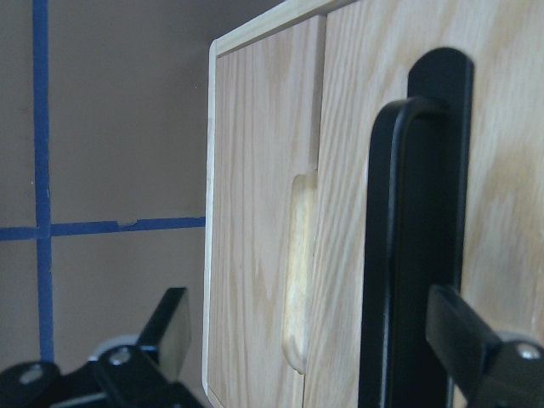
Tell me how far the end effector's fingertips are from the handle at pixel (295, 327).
About 10.8 cm.

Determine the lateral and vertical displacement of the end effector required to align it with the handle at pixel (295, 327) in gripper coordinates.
0.3 cm to the left; 6.2 cm down.

